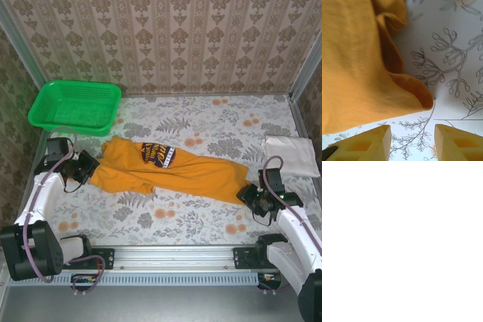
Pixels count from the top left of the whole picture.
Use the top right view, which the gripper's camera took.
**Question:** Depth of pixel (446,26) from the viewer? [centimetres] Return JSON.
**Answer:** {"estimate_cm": 9.4}

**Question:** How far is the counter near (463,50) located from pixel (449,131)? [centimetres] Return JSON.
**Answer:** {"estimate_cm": 5.7}

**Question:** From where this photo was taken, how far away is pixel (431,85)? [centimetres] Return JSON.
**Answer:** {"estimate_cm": 11.2}

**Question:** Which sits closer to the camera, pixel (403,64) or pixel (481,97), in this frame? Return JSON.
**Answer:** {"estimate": "pixel (481,97)"}

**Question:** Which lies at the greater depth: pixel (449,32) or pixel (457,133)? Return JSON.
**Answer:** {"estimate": "pixel (449,32)"}

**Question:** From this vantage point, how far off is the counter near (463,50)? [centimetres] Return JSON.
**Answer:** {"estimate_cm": 9.3}

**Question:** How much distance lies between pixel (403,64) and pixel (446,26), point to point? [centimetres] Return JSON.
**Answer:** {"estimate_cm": 4.6}

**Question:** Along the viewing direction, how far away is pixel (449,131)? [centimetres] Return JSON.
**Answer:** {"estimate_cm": 7.7}

